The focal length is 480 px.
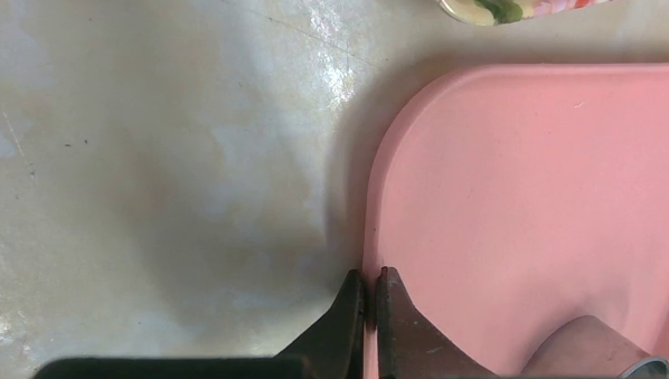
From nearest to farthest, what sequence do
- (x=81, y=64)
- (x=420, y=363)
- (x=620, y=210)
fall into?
(x=420, y=363)
(x=81, y=64)
(x=620, y=210)

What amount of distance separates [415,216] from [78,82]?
9.3cm

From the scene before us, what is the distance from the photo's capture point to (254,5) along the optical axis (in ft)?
0.352

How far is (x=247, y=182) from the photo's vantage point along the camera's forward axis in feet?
0.399

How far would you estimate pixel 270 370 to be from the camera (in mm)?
34

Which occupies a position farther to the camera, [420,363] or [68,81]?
[68,81]

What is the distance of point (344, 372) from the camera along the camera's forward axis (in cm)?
7.4

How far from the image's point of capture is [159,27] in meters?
0.101

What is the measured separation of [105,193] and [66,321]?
33 millimetres

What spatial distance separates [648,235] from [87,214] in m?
0.236

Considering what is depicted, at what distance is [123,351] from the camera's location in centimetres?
12.3

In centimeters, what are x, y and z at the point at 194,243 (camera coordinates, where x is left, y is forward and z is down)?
(3.4, 12.1, 1.3)

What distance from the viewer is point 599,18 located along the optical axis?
15.4 cm

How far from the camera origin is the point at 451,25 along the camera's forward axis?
0.429 feet

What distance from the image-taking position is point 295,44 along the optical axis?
0.375 ft

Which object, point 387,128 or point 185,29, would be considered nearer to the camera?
point 185,29

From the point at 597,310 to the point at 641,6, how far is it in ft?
0.465

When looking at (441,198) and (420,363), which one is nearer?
(420,363)

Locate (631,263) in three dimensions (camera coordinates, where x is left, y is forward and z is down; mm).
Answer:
(-147, 224, 36)

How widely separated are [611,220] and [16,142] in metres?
0.210

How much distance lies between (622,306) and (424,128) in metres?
0.181

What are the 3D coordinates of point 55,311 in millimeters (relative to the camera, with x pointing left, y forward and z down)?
(63, 112, 28)

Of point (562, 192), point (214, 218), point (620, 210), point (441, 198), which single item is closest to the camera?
point (214, 218)
